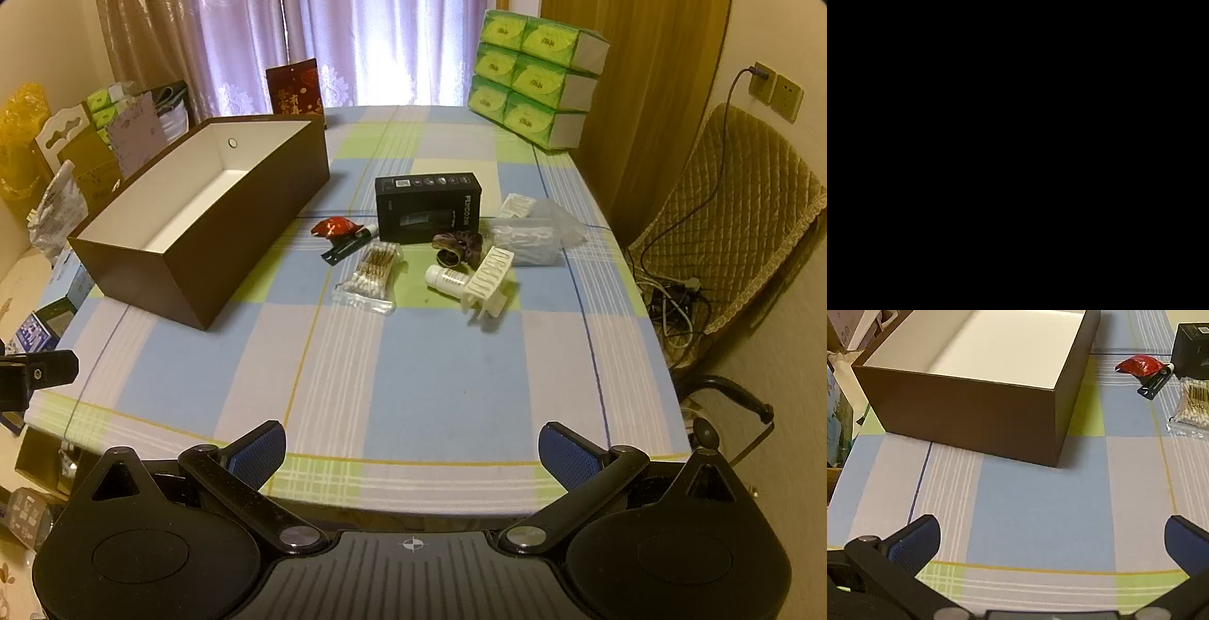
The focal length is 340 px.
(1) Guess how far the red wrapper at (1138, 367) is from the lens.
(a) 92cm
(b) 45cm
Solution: (b) 45cm
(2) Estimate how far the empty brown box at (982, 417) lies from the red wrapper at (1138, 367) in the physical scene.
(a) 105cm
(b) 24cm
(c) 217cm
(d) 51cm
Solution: (b) 24cm
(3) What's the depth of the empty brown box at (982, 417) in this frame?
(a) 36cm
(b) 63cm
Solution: (a) 36cm
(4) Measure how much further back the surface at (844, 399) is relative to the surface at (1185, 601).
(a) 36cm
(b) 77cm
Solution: (b) 77cm
